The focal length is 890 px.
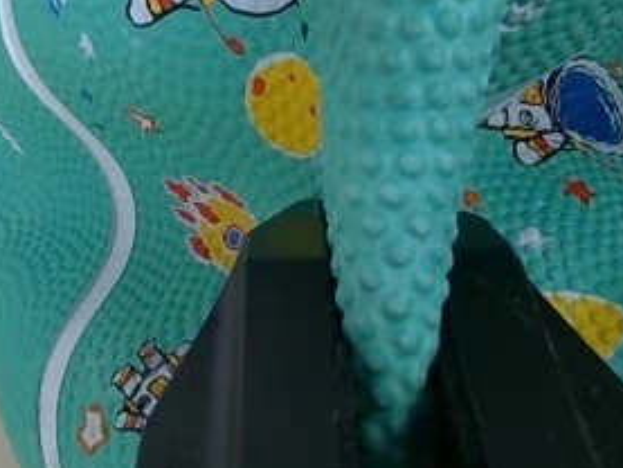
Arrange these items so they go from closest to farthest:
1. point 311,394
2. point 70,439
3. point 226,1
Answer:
point 311,394, point 226,1, point 70,439

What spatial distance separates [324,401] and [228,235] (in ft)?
0.21

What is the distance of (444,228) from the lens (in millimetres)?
68

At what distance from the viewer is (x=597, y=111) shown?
140 mm

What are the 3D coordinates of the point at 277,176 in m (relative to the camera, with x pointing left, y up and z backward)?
(0.004, 0.007, -0.113)

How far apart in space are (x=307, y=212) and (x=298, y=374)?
0.02 m

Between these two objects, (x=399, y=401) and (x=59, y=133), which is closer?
(x=399, y=401)

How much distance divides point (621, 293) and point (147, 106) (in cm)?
6.8

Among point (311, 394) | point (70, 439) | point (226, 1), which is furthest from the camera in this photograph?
point (70, 439)

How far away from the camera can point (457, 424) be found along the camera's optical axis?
63 mm

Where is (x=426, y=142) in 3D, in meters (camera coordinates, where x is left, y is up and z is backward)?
(-0.009, 0.007, -0.067)

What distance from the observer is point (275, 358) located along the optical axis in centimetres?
6.4

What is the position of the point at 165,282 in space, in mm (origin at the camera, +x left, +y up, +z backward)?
(21, -7, -130)

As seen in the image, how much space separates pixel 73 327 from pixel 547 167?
7.5 cm

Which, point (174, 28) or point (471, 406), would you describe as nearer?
point (471, 406)

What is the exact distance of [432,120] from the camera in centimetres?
6.7

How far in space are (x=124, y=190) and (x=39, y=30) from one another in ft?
0.09

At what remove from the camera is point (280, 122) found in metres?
0.11

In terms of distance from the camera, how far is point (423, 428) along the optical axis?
0.07 m

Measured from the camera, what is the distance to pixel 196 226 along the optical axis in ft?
0.41

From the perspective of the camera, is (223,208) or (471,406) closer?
(471,406)

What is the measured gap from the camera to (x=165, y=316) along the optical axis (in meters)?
0.13
